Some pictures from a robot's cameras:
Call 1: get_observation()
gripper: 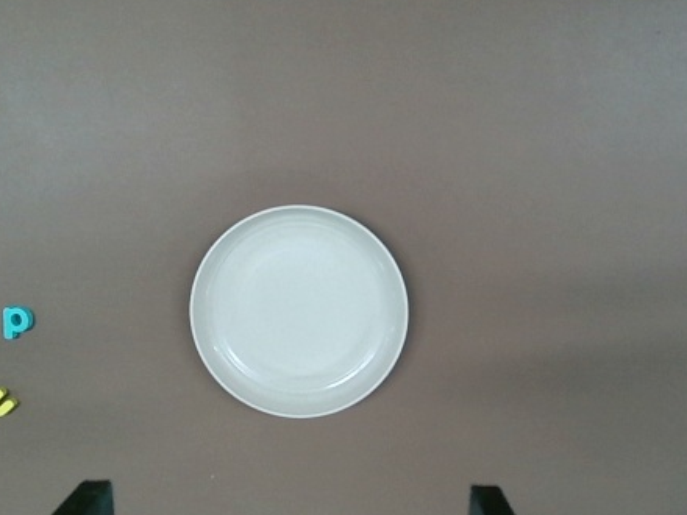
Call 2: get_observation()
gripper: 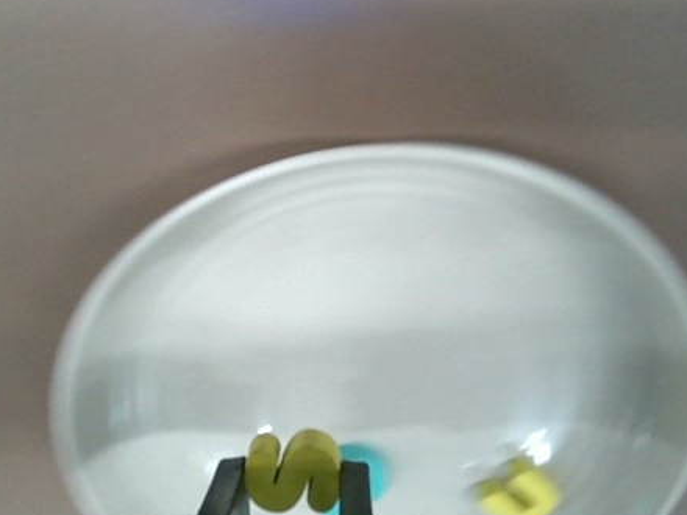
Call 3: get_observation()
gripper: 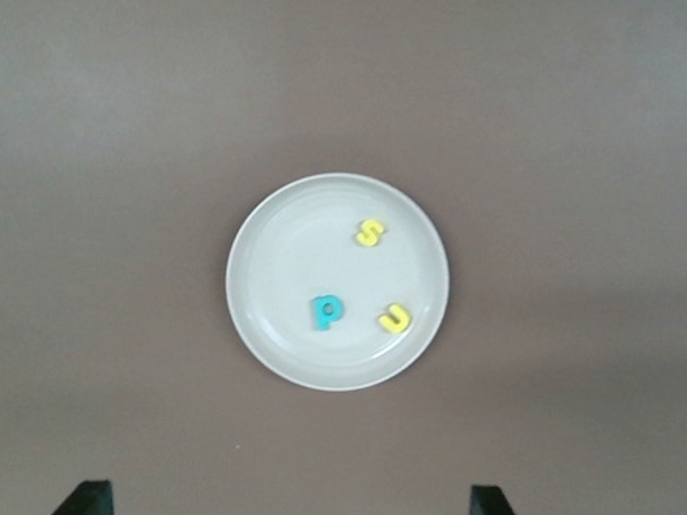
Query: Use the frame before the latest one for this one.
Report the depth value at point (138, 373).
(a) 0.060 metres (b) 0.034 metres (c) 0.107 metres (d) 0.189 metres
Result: (d)
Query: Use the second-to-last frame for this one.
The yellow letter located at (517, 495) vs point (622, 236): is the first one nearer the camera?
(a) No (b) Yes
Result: (a)
